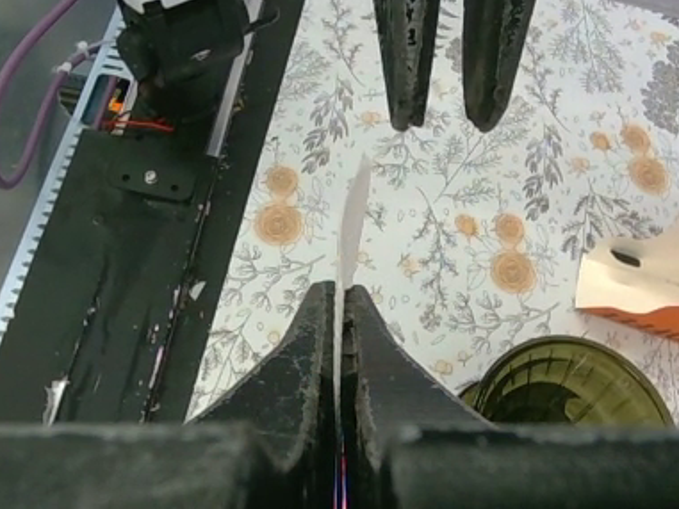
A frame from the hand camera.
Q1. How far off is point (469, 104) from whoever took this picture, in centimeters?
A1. 11.8 cm.

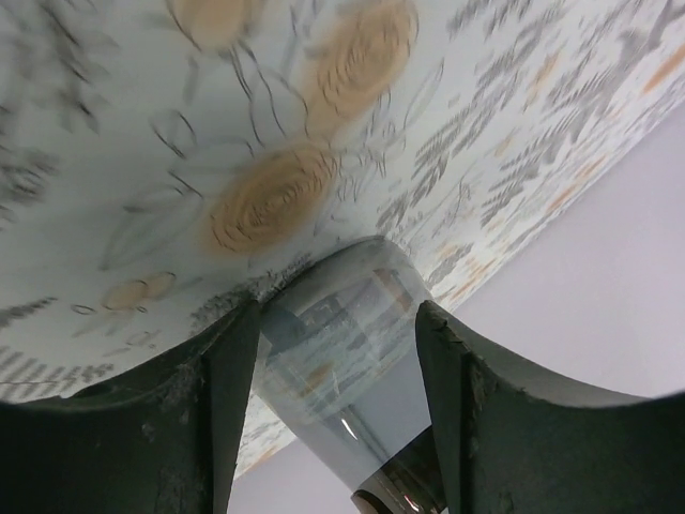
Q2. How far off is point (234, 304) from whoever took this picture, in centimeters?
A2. 14.4 cm.

